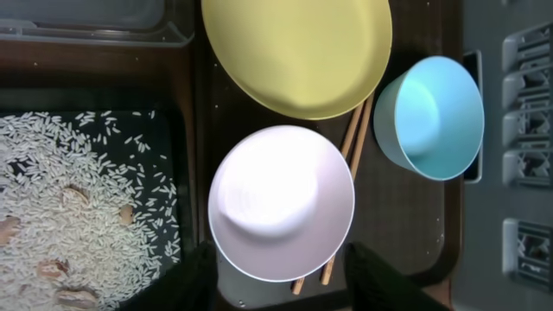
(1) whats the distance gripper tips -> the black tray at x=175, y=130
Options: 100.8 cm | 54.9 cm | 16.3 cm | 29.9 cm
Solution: 16.3 cm
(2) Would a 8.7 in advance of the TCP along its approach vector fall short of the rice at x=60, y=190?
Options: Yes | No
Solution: No
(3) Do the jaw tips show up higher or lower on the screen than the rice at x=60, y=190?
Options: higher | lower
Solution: lower
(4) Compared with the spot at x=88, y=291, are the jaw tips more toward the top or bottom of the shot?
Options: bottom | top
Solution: top
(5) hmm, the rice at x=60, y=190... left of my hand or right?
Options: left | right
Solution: left
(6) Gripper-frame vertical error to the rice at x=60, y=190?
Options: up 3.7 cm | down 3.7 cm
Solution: down 3.7 cm
